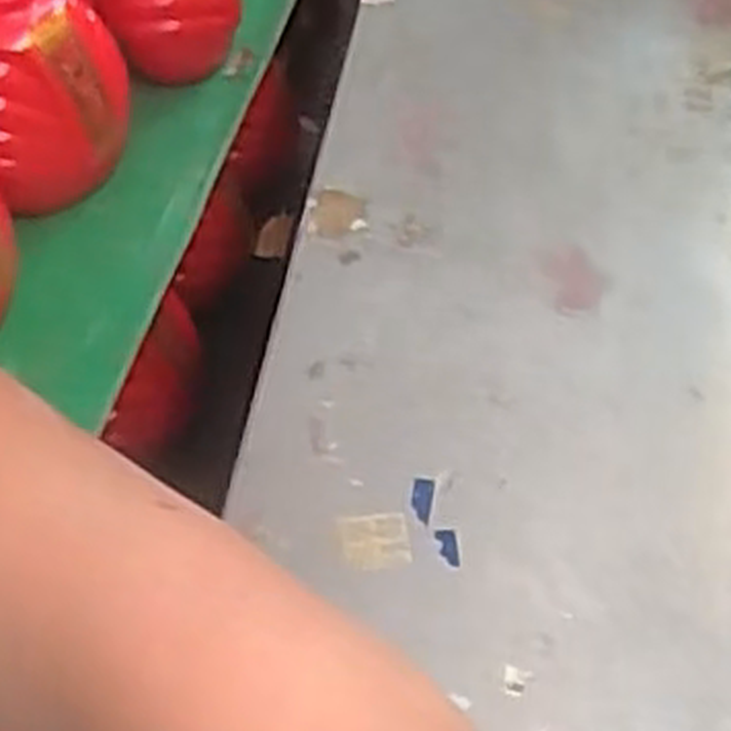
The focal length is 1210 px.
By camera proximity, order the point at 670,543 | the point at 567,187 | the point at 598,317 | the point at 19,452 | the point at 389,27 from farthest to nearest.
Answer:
the point at 389,27 > the point at 567,187 > the point at 598,317 > the point at 670,543 > the point at 19,452

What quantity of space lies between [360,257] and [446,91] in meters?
0.133

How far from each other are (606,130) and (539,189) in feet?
0.177

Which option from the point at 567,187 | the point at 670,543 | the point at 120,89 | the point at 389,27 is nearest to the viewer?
the point at 670,543

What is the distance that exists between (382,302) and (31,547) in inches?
10.38

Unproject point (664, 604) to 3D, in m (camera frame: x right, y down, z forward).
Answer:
(0.102, 0.082, 0.404)

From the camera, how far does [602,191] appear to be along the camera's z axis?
1.837ft

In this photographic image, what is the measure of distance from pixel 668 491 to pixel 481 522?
0.231 ft

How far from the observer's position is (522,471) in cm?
44.5

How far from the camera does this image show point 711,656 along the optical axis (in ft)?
1.278

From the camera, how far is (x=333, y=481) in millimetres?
445

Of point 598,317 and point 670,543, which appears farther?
point 598,317

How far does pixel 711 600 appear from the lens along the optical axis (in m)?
0.403

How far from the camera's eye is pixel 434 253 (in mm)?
533

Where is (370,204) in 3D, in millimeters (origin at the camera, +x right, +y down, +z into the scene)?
(3, -72, 549)

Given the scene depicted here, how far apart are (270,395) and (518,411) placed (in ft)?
0.320

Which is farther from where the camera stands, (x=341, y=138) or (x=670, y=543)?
(x=341, y=138)

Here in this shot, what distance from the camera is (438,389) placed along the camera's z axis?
18.76 inches

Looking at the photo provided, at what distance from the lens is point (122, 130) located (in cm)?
83.3

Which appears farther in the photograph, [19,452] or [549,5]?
[549,5]

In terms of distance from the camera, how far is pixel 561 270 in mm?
523

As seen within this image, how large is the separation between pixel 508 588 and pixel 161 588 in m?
0.185

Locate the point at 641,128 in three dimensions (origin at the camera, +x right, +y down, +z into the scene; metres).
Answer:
(0.134, -0.115, 0.585)
